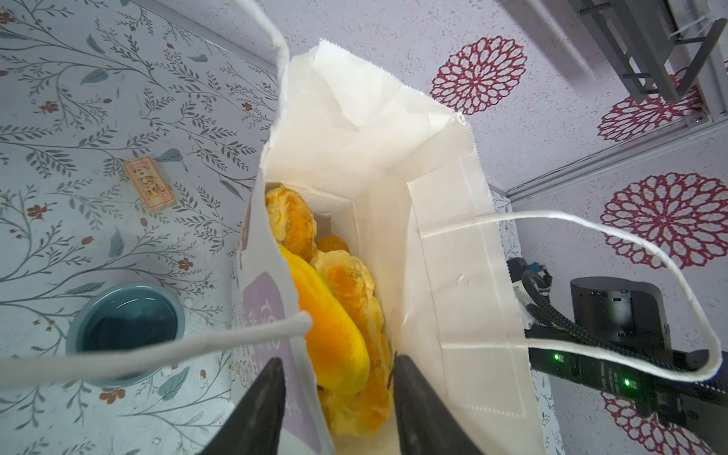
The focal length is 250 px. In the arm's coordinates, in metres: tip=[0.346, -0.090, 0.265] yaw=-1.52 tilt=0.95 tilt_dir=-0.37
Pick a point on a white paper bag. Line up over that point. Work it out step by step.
White paper bag: pixel (372, 150)
Spot straight below the gripper: (230, 345)
Offset right in the picture ≈ 0.055 m
Offset up in the picture ≈ 0.140 m
Picture right, in the arm's axes = (cos(yaw), sin(yaw)) = (cos(-1.52), sin(-1.52)) = (0.051, -0.999)
Picture up, in the arm's axes = (-sin(yaw), cos(yaw)) = (0.999, 0.051)
Move = offset right · picture right + offset up · picture up = 0.055 · (0.051, -0.999) + 0.140 · (0.999, 0.051) = (0.143, -0.048) m
New position = tip + move = (0.346, -0.090) + (0.143, -0.048) = (0.489, -0.138) m
Distance to move = √(0.143² + (-0.048)²) = 0.151 m
Lined up already (within 0.02 m)? 0.151 ≥ 0.02, so no
